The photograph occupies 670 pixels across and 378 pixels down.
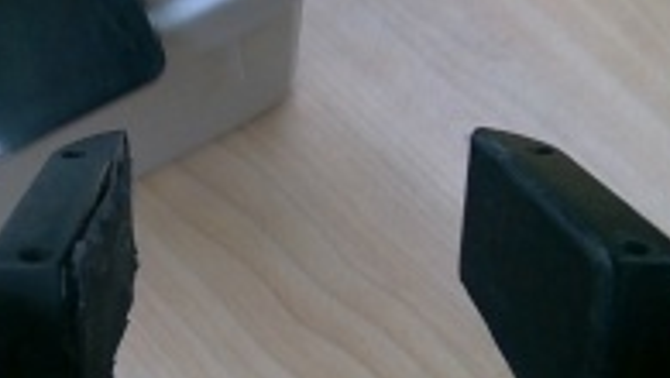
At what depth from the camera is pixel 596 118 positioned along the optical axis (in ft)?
0.95

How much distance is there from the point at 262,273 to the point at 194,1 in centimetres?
13.6

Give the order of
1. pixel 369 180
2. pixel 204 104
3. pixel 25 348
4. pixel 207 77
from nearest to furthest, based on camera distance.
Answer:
pixel 25 348 < pixel 207 77 < pixel 204 104 < pixel 369 180

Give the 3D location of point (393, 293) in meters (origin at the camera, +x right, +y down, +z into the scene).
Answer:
(0.020, 0.037, 0.274)

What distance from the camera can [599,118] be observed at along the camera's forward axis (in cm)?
29.1

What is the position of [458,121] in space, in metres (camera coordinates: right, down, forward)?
(0.045, -0.026, 0.288)

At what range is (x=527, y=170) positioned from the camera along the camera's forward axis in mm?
89

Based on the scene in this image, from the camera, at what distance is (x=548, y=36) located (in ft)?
0.97

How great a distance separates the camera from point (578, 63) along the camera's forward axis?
0.966ft

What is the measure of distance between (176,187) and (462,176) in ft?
0.35

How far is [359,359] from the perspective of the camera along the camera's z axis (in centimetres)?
26.8

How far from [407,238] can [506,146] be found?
0.18m

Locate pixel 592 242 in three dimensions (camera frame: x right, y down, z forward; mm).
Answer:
(24, 5, 75)

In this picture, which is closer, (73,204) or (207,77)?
(73,204)

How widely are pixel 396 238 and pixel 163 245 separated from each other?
0.280 ft

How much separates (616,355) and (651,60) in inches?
9.75

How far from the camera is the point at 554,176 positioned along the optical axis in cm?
8.8

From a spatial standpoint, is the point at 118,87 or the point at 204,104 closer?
the point at 118,87

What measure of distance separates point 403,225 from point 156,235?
0.09m

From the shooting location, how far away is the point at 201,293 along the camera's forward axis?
0.27 meters

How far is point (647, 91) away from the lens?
0.963 feet

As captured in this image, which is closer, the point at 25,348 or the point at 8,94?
the point at 25,348

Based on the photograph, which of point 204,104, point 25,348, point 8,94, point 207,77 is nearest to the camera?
point 25,348
